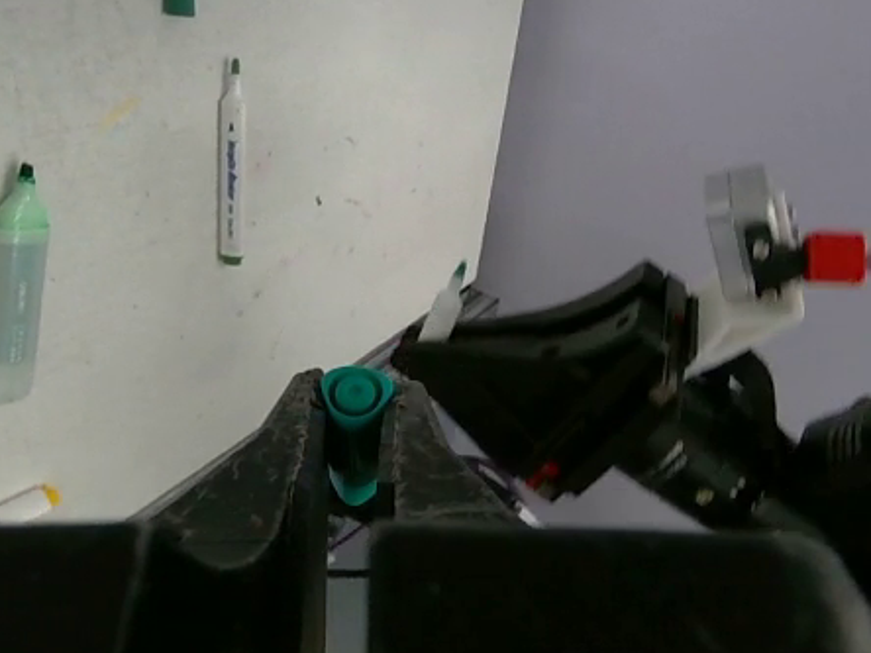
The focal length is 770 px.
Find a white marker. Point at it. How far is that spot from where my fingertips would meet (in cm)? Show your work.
Where the fingertips would meet: pixel (365, 396), depth ≈ 14.9 cm
White marker: pixel (232, 104), depth ≈ 39.0 cm
Forward = object depth - fingertip depth = 39.0 - 14.9 = 24.1 cm
Right of the fingertips ≈ -7.6 cm
Down from the fingertips ≈ -12.1 cm
Straight-line distance = √(forward² + right² + down²) = √(24.1² + (-7.6)² + (-12.1)²) = 28.0 cm
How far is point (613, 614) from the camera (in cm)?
3.2
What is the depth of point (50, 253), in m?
0.335
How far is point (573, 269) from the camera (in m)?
0.771
